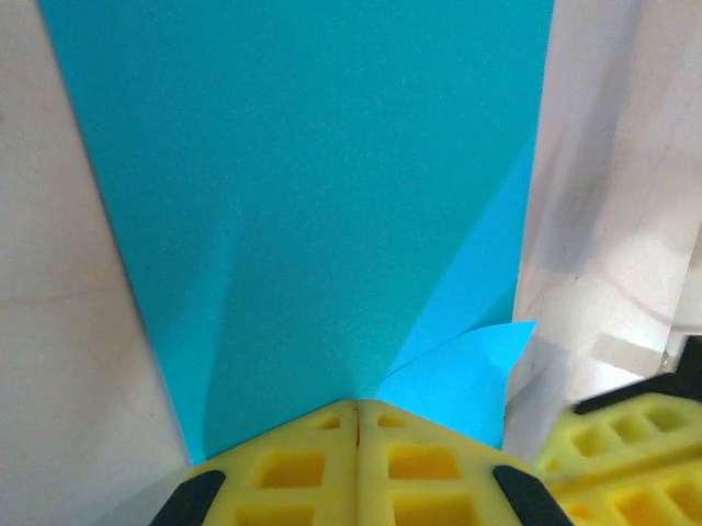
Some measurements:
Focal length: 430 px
Which of the spot at pixel column 339, row 365 and the spot at pixel column 577, row 250 is at the front, depth-wise?
a: the spot at pixel column 577, row 250
b: the spot at pixel column 339, row 365
Answer: b
Guess how far the folded paper at column 330, row 197 is from the lens.
a: 4.7 cm
b: 7.4 cm
Answer: b
The spot at pixel column 517, row 26 — depth?
a: 18.0 cm
b: 10.0 cm
Answer: b
What's the distance to the spot at pixel column 205, row 398 from the camera position?
a: 6.7 cm
b: 14.0 cm
Answer: a
Which object lies further away from the lens, the spot at pixel column 564, row 387 or the spot at pixel column 406, row 204?
a: the spot at pixel column 406, row 204
b: the spot at pixel column 564, row 387
Answer: b
Work out how far the spot at pixel column 470, row 138 is from the camera's viewpoint.
a: 4.5 cm
b: 2.1 cm
c: 9.8 cm
Answer: c
